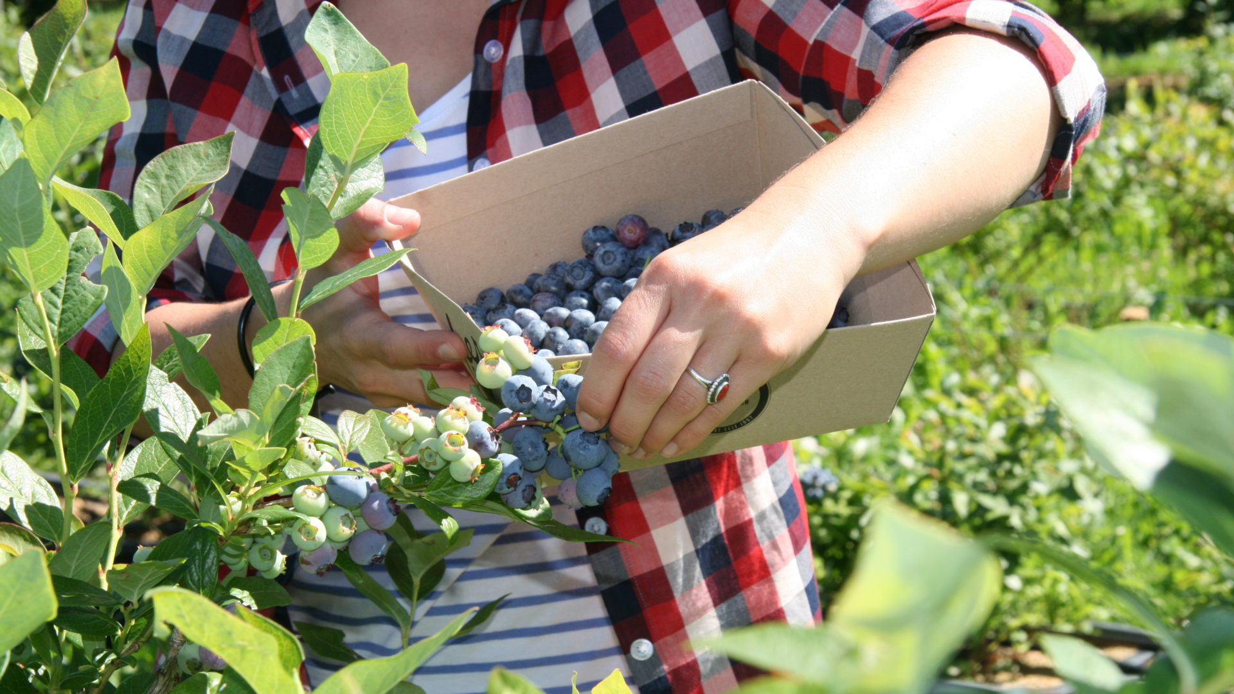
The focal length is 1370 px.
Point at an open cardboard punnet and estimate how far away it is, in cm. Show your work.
Pixel: (671, 193)
Edge pixels: (394, 200), (923, 337)
Size in the image = √((923 − 394)² + (337 − 200)²) = 546 px
Actual size ≈ 25.0 cm
Depth = focal length × actual size / size in the image = 1370 × 25.0 / 546 = 62.7 cm
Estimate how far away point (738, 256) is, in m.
0.474
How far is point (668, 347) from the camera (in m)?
0.475
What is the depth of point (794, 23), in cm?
61.7
